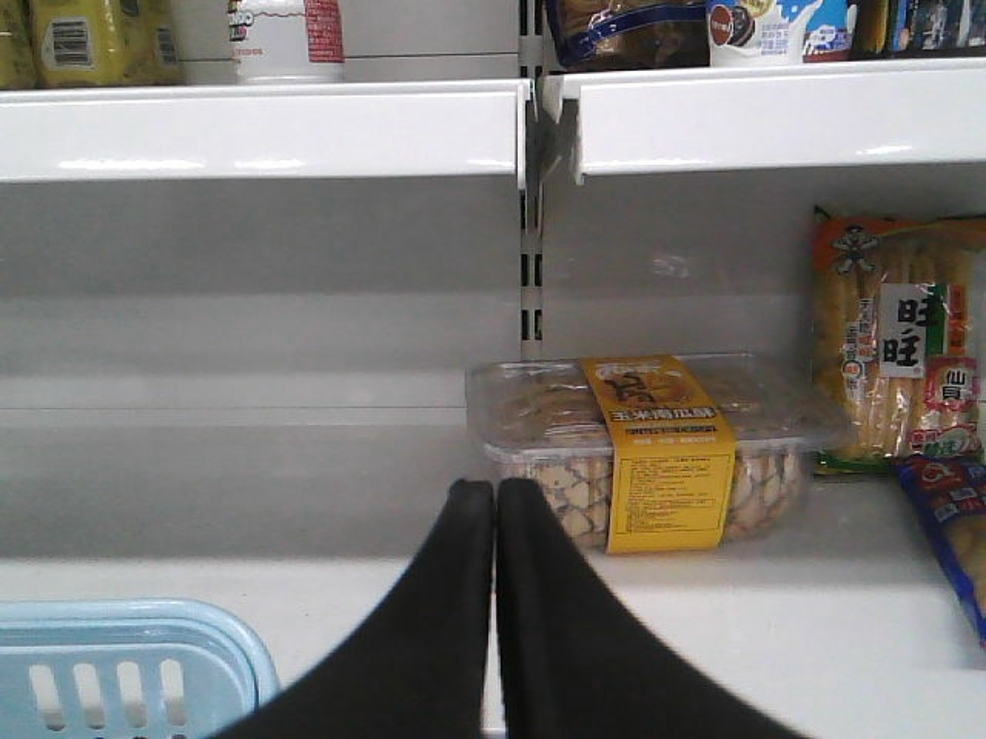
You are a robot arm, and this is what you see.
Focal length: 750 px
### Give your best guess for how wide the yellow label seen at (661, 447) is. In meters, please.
Approximately 0.072 m.

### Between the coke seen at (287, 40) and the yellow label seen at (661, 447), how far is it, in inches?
About 11.7 in apart.

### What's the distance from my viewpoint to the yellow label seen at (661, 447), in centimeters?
45.1 cm or so.

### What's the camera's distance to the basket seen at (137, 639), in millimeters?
Depth: 308 mm.

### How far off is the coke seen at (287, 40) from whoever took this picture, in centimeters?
The camera is 34.4 cm from the coke seen at (287, 40).

